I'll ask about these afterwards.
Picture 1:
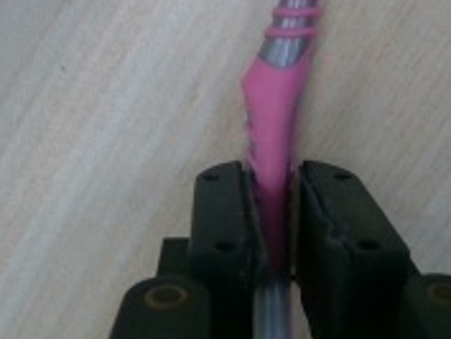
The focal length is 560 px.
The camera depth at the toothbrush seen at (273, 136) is 91 mm.
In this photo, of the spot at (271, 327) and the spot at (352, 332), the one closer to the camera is the spot at (352, 332).
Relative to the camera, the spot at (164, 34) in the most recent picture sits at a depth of 107 mm.
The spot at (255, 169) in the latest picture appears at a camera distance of 93 mm.
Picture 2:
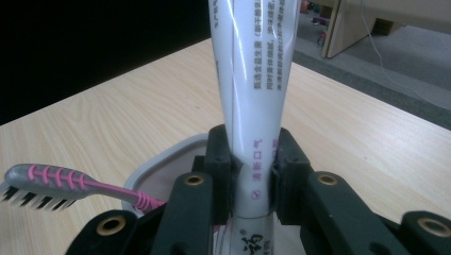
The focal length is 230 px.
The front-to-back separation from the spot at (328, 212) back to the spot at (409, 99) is 1251 mm.
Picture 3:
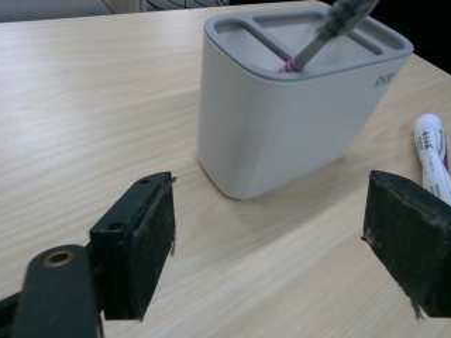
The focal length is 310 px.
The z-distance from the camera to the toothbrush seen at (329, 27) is 135 mm.
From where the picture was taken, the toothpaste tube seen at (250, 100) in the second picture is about 75 mm away.
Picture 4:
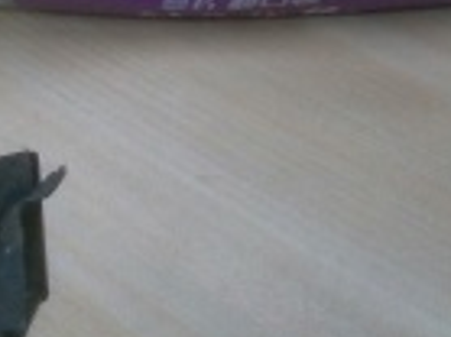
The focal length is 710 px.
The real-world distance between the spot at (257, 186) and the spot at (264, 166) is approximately 5 mm.
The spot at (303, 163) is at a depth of 152 mm.
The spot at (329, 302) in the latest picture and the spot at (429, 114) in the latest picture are 49 mm apart.
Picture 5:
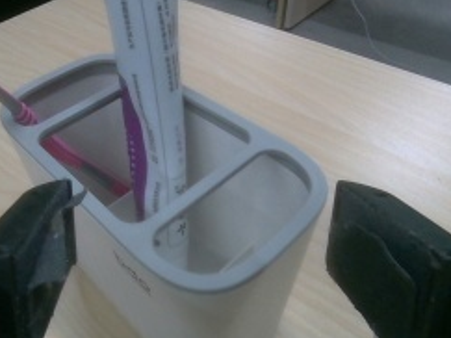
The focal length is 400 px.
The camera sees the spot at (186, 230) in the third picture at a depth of 216 mm.
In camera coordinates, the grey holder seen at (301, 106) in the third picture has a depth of 177 mm.
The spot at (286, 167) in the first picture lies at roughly 95 mm from the camera.
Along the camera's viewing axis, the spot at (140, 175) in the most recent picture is 200 mm out.
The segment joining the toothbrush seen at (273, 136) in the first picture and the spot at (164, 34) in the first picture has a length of 33 mm.
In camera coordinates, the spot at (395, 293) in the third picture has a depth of 205 mm.
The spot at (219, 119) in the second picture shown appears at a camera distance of 335 mm.
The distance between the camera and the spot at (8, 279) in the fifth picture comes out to 61 mm.
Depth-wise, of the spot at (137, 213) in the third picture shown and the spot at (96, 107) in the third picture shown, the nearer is the spot at (137, 213) in the third picture shown.
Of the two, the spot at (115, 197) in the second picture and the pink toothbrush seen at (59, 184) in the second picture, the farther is the spot at (115, 197) in the second picture.
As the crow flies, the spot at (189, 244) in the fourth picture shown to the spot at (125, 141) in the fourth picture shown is 29 mm.
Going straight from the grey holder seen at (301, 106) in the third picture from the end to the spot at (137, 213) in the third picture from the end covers 130 mm.
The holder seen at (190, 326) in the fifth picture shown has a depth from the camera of 149 mm.
